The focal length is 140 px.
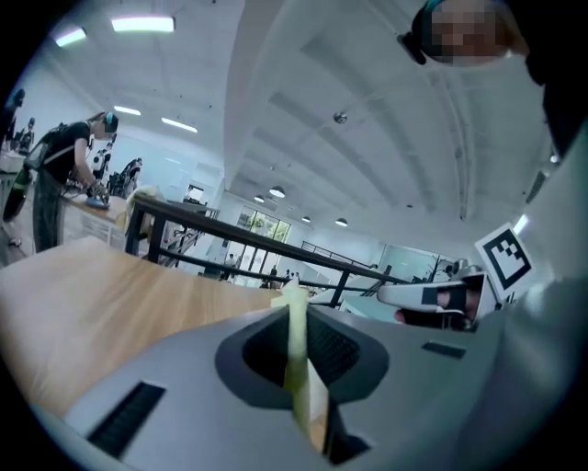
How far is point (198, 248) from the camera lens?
2643 millimetres

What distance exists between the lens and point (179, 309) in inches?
12.45

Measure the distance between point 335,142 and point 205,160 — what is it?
432.3 centimetres

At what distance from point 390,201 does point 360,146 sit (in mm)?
2835

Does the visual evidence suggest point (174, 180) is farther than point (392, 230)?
No

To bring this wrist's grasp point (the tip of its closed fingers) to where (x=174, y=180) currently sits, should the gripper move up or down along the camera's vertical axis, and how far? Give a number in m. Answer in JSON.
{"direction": "up", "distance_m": 1.941}

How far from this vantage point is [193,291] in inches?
17.12

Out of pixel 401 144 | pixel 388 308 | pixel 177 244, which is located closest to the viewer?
pixel 388 308

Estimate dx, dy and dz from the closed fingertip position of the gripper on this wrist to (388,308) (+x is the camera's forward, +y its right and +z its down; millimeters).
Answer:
(955, 882, 615)

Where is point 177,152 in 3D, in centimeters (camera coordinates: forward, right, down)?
(353.0, -400.0, -295.6)

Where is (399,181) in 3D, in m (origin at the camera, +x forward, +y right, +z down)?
(3.375, 3.158, -1.657)

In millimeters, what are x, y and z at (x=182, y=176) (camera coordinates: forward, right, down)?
(3727, -3736, -2067)

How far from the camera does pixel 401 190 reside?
3726 millimetres

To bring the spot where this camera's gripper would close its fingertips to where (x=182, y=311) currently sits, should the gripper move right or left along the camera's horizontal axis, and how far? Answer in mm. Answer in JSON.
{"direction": "left", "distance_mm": 335}

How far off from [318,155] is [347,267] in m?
3.710

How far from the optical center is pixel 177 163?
356.8 cm

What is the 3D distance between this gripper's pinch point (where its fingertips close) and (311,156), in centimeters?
455.9

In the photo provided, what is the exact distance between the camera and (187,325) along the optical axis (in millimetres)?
282

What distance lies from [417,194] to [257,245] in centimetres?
507.0

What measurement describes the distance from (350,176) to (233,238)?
4586mm

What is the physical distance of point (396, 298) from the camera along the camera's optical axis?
0.143 m

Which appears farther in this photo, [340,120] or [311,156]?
[311,156]

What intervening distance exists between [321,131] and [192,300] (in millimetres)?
3814

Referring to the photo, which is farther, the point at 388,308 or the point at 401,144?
the point at 401,144

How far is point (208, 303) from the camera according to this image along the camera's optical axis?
1.365 feet

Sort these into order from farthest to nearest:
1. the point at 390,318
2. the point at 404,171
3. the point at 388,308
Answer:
the point at 404,171 → the point at 388,308 → the point at 390,318

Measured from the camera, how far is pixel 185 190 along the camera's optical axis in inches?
151.12
